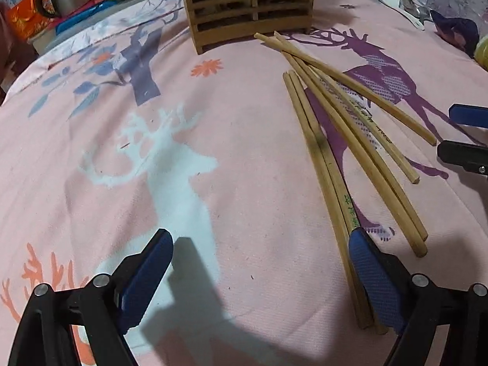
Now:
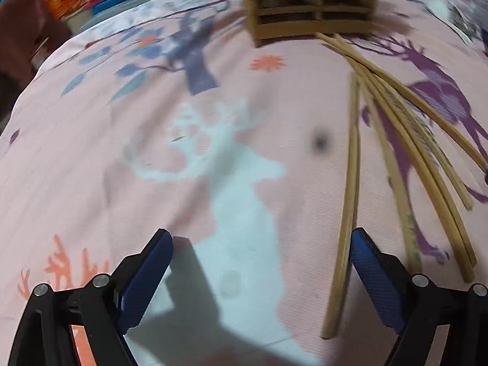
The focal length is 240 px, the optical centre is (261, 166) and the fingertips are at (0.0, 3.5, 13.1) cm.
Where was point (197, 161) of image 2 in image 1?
[141, 163]
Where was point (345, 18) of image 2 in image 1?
[282, 15]
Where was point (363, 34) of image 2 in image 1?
[303, 29]
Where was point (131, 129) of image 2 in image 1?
[86, 141]
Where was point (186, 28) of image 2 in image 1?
[136, 42]
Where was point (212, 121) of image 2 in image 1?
[154, 126]
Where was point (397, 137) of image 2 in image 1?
[330, 121]
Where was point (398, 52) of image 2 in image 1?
[338, 42]
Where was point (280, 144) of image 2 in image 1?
[214, 140]
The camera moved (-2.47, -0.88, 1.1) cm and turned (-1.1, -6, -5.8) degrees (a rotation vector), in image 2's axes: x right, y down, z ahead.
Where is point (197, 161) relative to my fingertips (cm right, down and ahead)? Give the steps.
Same point in image 1: (141, 163)
Lens distortion: too large to triangulate
Estimated depth ≈ 14.4 cm
Right of the camera = (x - centre x) · depth / focal length = (197 - 261) · 14.4 / 240 = -3.8 cm
Down from the camera = (y - centre y) · depth / focal length = (161 - 166) · 14.4 / 240 = -0.3 cm
Offset = (right, down, depth) - fingertips = (-3.8, -0.3, 14.4) - (0.0, 3.5, 13.1) = (-3.8, -3.8, 1.3) cm
Would closing now pinch that exact spot? no
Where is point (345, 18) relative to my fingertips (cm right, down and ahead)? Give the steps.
Same point in image 1: (282, 15)
Lens distortion: too large to triangulate
Estimated depth ≈ 21.3 cm
Right of the camera ≈ 9.1 cm
Down from the camera ≈ -16.1 cm
Offset = (right, down, depth) - fingertips = (9.1, -16.1, 21.3) - (0.0, 3.5, 13.1) = (9.1, -19.6, 8.2) cm
Would closing now pinch that exact spot? no
